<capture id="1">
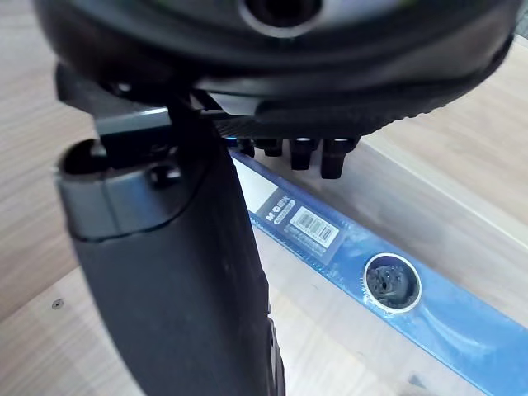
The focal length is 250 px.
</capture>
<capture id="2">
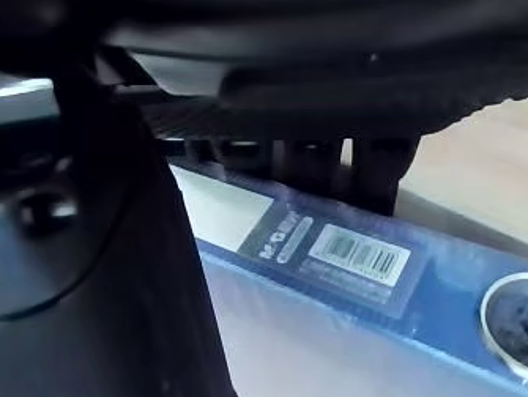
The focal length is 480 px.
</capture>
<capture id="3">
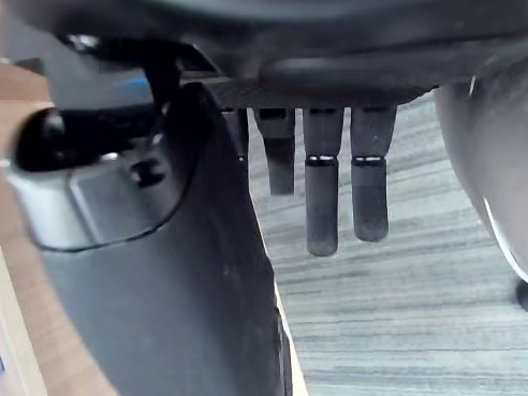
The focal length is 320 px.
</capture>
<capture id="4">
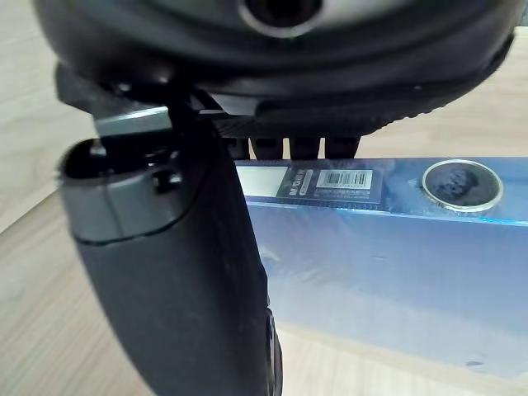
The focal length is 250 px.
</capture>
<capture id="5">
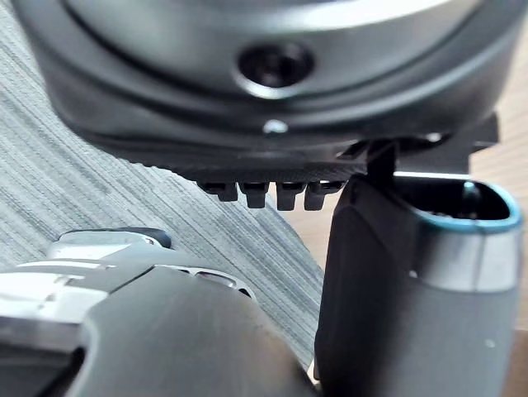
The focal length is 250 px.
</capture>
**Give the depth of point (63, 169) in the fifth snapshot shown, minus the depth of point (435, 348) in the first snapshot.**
38.3cm

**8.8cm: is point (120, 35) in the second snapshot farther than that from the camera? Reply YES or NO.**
NO

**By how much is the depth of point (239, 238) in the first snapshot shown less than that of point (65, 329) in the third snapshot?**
33.1cm

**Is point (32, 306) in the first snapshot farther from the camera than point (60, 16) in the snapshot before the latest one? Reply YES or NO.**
YES

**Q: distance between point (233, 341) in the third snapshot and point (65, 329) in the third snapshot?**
41.7cm

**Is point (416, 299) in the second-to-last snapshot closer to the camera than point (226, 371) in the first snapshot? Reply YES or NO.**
NO

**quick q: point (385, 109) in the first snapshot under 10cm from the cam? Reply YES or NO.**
YES

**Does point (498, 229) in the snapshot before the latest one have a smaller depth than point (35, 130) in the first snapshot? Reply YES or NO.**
YES

